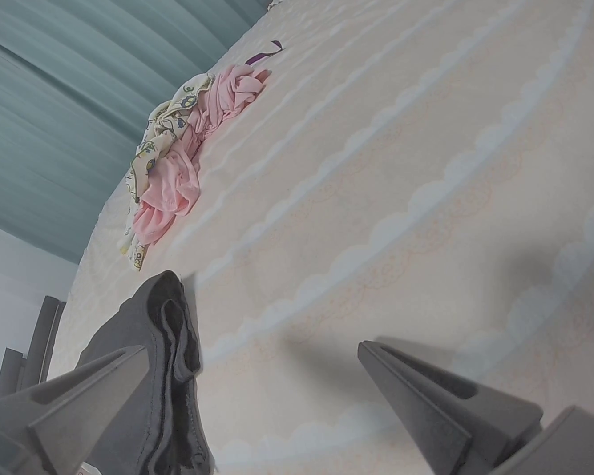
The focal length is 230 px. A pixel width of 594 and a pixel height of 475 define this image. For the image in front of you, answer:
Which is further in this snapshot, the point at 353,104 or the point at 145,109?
the point at 145,109

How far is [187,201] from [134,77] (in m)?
1.471

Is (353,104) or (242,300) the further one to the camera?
(353,104)

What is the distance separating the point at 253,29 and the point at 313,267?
1.141 m

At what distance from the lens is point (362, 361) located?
0.323ft

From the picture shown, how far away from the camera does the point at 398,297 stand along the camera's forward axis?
112 millimetres

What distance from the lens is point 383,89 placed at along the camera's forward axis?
0.181 m

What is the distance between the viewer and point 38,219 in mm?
1286

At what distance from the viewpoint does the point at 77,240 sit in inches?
63.71

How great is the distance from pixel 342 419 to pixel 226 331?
0.103 metres

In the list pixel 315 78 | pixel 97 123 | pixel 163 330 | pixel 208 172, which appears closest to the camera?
pixel 163 330

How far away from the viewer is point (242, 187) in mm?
238

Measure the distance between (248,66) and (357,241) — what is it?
1.248ft

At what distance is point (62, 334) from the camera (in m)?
0.560

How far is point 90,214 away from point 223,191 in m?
2.129

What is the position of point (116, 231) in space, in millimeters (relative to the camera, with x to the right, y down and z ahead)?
(-528, -17, 547)

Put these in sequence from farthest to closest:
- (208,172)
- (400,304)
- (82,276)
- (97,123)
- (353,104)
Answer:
(97,123), (82,276), (208,172), (353,104), (400,304)

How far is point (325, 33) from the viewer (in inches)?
12.05

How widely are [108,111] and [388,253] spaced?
1.809 metres

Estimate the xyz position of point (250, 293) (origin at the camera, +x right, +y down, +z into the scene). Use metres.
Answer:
(-0.034, 0.042, 0.167)

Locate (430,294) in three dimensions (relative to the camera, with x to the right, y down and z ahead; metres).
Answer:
(0.064, 0.027, 0.104)

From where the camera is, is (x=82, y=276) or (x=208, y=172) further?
(x=82, y=276)

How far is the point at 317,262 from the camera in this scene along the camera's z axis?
0.148 m
